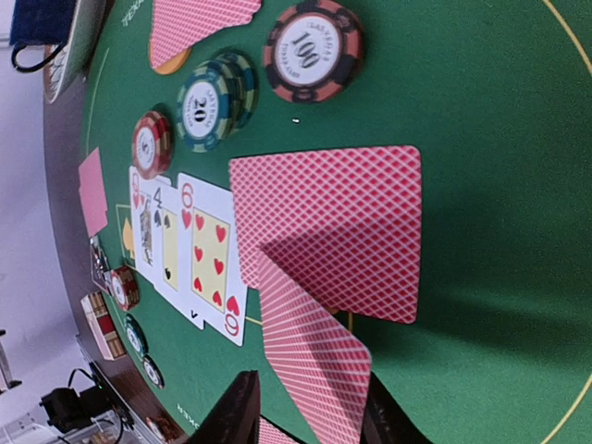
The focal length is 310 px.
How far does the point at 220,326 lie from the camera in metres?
0.177

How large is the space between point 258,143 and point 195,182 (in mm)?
51

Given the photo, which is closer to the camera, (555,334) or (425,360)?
(555,334)

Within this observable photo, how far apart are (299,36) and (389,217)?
7.2 cm

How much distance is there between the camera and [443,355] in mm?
100

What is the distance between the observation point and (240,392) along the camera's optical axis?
7.8 centimetres

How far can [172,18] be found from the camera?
0.149 meters

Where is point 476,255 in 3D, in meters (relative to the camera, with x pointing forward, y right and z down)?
(0.088, 0.056, 0.011)

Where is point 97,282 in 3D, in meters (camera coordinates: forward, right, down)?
(0.300, -0.230, 0.071)

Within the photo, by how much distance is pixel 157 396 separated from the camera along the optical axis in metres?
0.299

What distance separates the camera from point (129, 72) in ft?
0.641

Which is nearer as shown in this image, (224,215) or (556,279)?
(556,279)

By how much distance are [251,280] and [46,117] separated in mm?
600

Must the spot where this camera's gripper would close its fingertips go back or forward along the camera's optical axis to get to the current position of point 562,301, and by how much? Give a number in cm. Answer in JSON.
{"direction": "back", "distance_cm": 2.0}

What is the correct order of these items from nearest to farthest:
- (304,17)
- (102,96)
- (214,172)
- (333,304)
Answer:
(304,17) < (333,304) < (214,172) < (102,96)

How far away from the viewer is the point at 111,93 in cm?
22.1

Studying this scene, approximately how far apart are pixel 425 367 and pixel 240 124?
0.126 meters

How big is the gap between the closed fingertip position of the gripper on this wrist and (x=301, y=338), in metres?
0.019

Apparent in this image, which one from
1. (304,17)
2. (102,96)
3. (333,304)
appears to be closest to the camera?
(304,17)

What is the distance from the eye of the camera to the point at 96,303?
1.105 feet

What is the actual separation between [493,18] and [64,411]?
0.743 meters

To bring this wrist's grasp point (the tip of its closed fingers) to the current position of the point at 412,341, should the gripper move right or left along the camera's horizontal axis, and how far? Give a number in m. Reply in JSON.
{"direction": "right", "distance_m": 0.040}

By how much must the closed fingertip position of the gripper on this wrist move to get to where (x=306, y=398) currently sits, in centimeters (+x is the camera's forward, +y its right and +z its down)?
(1.3, 0.1, 1.2)

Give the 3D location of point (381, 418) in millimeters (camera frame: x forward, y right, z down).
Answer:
(65, 20, 49)

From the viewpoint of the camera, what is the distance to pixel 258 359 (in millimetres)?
162

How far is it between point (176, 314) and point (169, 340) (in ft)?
0.130

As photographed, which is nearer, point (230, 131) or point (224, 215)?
point (230, 131)
